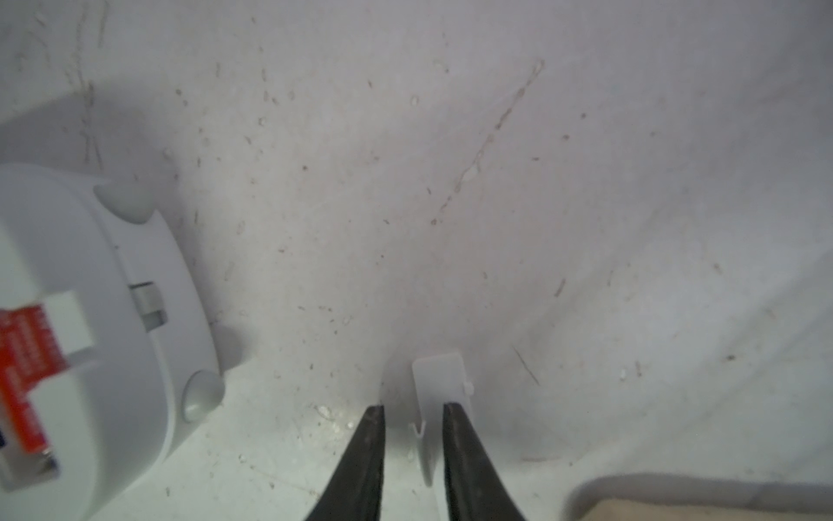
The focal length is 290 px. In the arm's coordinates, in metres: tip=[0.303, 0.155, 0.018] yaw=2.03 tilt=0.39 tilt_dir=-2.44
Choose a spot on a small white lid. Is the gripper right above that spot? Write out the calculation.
Small white lid: at (440, 379)
Spot straight below the gripper: (414, 412)
Error right in the picture ≈ 0.009 m
Error up in the picture ≈ 0.011 m
Picture right, in the arm's axes = (cos(yaw), sin(yaw)) = (cos(2.03), sin(2.03)) = (-0.443, 0.896)
Picture up, in the arm's axes = (-sin(yaw), cos(yaw)) = (-0.896, -0.443)
Move = error right · picture right + error up · picture up = 0.009 · (-0.443, 0.896) + 0.011 · (-0.896, -0.443) = (-0.014, 0.003) m
Goal = tip + move = (0.303, 0.155) + (-0.014, 0.003) = (0.289, 0.158) m
Distance to move = √((-0.014)² + 0.003²) = 0.014 m
Lined up (within 0.02 m)? 0.014 < 0.02, so yes
